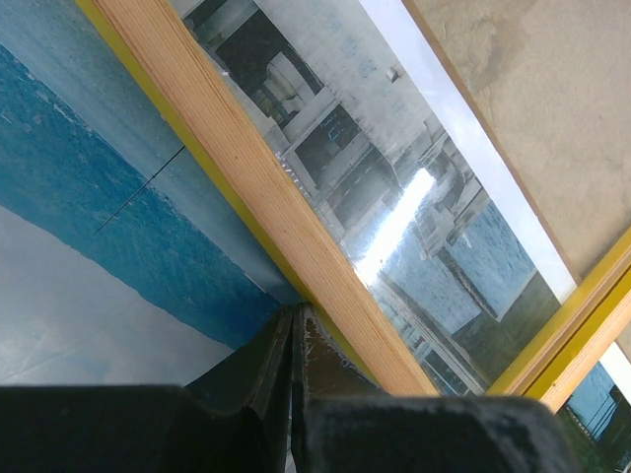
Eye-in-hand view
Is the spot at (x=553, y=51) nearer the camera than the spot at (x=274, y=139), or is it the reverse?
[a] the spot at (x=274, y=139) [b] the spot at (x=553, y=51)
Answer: [a] the spot at (x=274, y=139)
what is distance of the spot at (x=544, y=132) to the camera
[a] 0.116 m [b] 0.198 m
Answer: [b] 0.198 m
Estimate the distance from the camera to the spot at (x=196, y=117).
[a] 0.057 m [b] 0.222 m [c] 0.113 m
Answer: [c] 0.113 m
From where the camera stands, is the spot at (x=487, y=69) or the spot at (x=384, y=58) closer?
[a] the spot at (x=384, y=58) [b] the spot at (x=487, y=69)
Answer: [a] the spot at (x=384, y=58)
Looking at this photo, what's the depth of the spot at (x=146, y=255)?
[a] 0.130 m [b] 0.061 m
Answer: [a] 0.130 m
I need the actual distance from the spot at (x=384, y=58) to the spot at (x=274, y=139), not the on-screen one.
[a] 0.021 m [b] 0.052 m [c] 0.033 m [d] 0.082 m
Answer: [b] 0.052 m
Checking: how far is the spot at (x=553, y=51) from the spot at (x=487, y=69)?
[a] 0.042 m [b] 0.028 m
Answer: [a] 0.042 m
